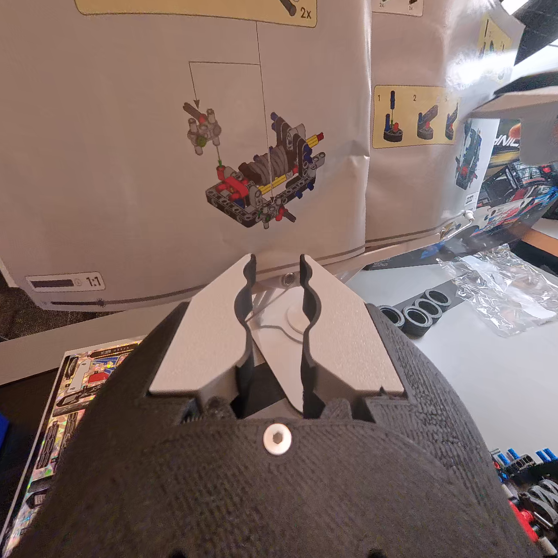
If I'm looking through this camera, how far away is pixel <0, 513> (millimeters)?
About 176 millimeters
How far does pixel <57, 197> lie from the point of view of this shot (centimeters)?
About 10.9 centimeters
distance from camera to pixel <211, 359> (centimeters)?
About 7.1 centimeters
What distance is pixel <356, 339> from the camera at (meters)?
About 0.079 meters
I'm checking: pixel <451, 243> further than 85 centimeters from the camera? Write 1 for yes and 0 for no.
0
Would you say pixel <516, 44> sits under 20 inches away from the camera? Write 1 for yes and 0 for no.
1
